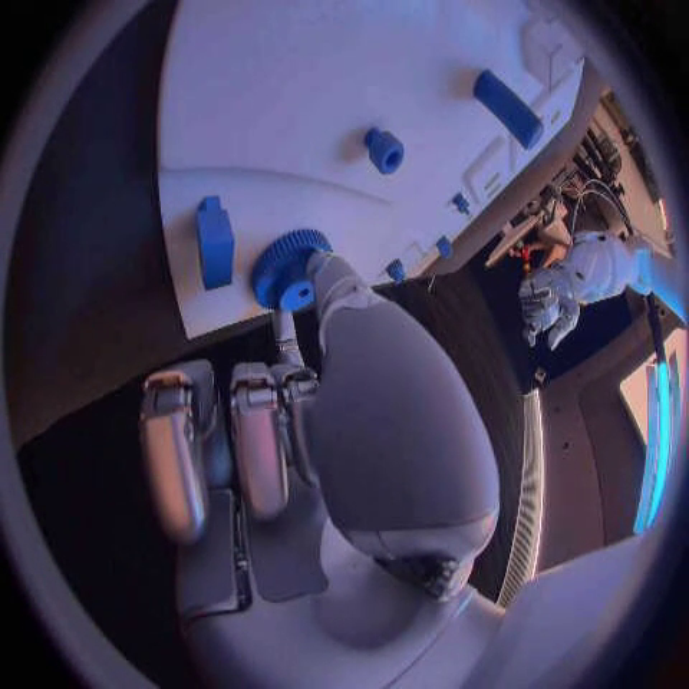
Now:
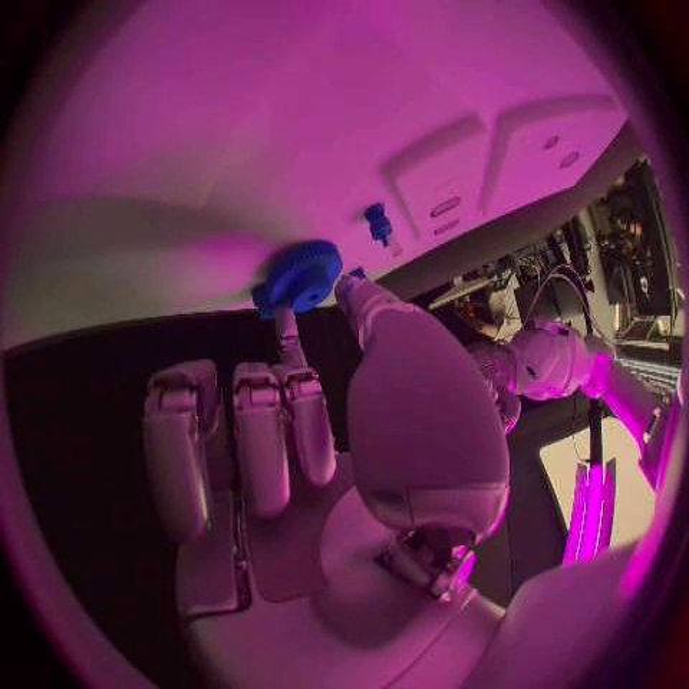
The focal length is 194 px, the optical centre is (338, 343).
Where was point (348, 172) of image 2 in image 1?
[450, 183]
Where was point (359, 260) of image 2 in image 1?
[445, 230]
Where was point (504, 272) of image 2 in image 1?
[548, 204]
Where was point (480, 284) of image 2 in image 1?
[529, 225]
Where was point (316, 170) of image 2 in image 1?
[439, 186]
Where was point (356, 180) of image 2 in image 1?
[452, 185]
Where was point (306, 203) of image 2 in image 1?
[431, 202]
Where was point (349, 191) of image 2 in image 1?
[449, 191]
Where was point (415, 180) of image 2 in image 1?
[477, 176]
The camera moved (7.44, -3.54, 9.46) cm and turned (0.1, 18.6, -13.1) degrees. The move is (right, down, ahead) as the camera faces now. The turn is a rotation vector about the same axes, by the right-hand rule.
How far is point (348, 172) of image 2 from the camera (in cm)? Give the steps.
Same point in image 1: (450, 183)
Lens distortion: too large to triangulate
Depth by eye: about 7.7 cm
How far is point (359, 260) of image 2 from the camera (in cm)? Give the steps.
Same point in image 1: (445, 230)
Lens distortion: too large to triangulate
Depth by eye: about 18.4 cm
